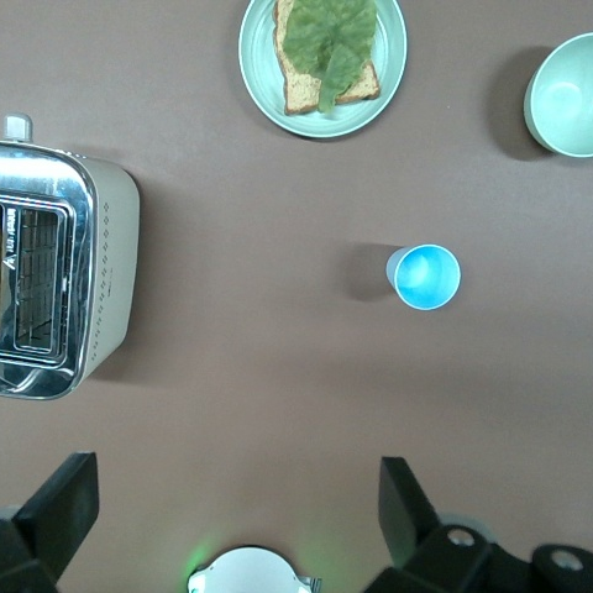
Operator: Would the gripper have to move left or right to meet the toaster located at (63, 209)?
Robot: Left
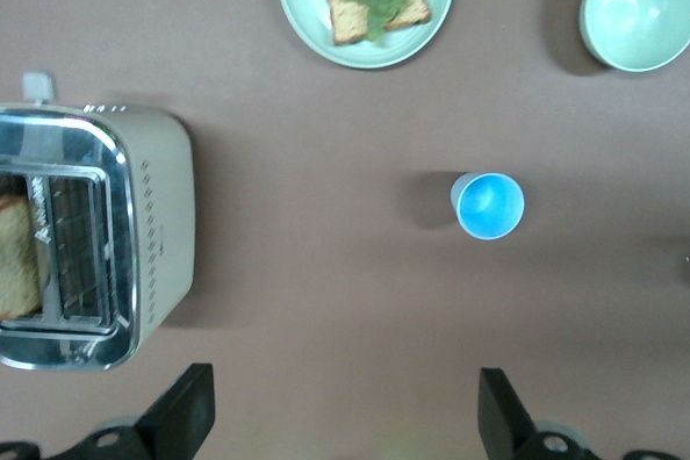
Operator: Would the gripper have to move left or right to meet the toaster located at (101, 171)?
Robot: Left
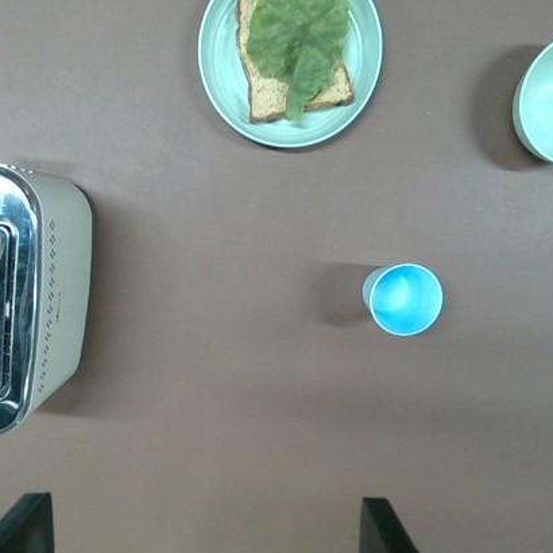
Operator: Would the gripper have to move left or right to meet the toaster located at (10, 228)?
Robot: Left
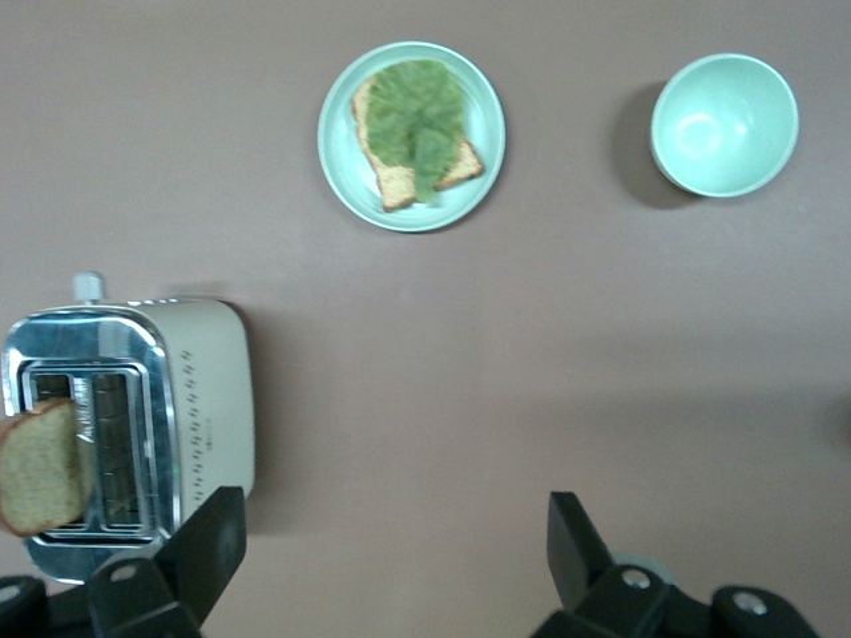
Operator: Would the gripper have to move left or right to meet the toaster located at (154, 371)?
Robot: Left
